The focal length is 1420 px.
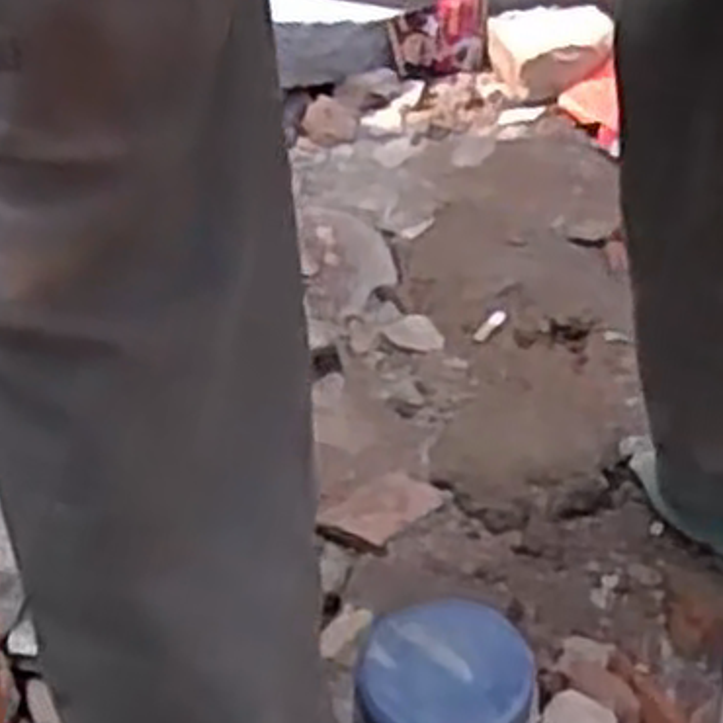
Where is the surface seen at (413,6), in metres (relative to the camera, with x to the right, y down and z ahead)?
(0.051, -0.350, 1.385)

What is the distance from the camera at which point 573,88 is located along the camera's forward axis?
1.327 metres

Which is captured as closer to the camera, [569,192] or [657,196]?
[657,196]

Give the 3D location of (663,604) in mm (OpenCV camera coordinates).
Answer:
(188, 151, 887)

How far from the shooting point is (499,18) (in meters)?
1.399

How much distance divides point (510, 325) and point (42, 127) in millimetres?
698

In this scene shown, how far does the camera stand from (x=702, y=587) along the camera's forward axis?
2.914 feet

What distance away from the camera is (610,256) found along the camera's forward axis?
3.905ft

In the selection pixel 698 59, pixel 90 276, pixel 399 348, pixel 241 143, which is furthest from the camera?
pixel 399 348

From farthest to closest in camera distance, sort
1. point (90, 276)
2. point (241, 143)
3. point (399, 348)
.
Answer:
point (399, 348) → point (241, 143) → point (90, 276)

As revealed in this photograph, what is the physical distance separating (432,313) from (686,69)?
0.520m

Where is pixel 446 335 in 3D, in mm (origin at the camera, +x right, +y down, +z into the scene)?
(68, -21, 1126)

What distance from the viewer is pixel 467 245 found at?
47.42 inches

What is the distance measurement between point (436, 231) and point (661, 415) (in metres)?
0.425

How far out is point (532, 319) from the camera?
3.730 ft

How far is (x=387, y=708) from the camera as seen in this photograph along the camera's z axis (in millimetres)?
738

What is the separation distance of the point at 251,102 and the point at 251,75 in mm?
11

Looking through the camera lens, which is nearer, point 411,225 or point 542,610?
point 542,610

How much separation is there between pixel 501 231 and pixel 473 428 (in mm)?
250

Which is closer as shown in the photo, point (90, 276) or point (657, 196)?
point (90, 276)

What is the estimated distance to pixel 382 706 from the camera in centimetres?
74.0

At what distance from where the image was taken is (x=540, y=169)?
128.2 centimetres

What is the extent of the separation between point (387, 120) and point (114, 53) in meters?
0.912
